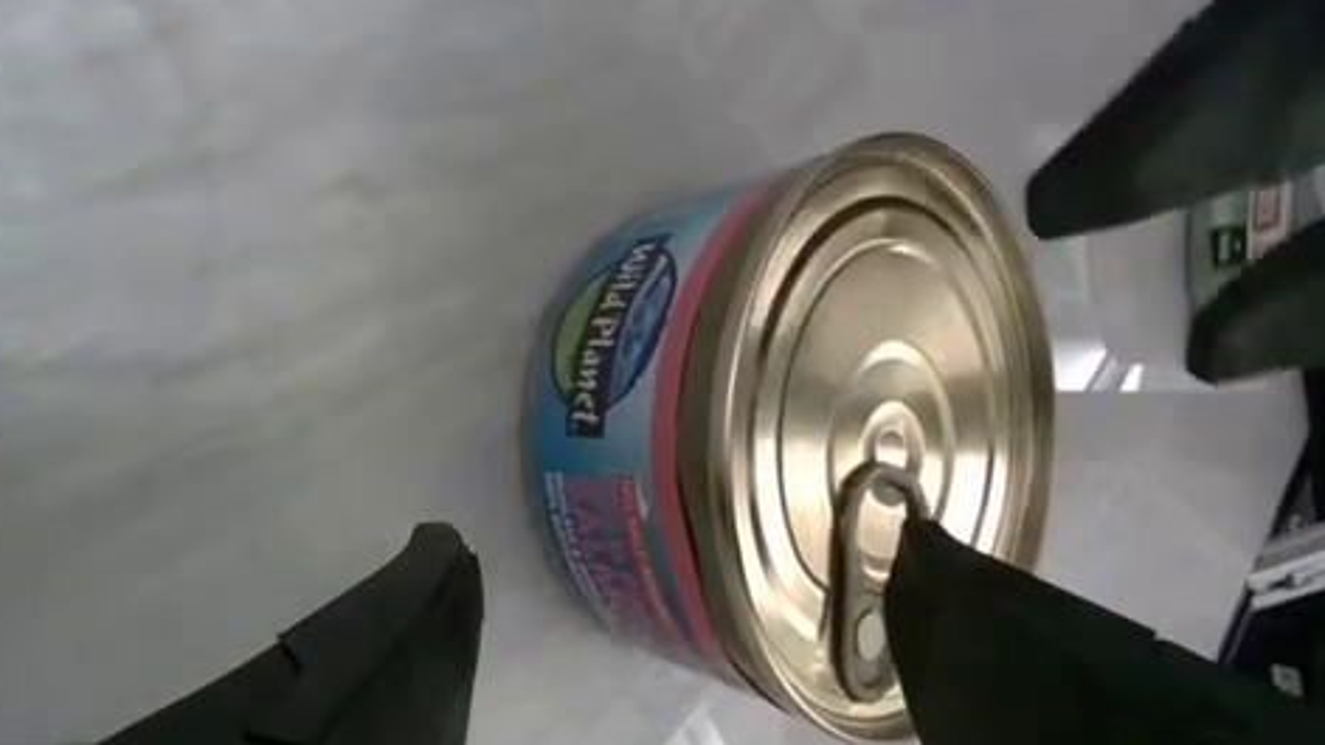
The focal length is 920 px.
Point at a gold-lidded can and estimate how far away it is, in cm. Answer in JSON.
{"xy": [817, 347], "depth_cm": 11.9}
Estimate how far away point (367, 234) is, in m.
0.123
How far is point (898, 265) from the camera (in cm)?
13.0
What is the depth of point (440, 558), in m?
0.095
